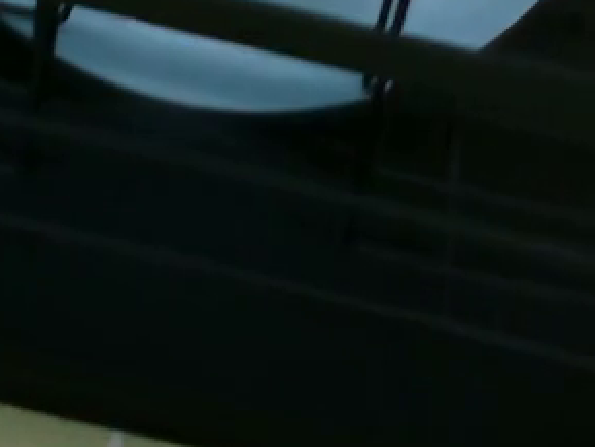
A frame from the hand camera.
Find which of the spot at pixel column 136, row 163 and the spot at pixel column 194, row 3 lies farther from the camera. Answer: the spot at pixel column 136, row 163
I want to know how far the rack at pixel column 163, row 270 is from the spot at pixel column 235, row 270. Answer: 0.019 metres
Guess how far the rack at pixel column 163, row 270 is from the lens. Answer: 0.323 metres
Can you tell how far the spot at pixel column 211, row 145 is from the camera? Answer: 0.349 metres
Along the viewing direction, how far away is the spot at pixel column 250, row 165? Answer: 0.348 metres
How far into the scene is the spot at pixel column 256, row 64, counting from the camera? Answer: 0.349 metres
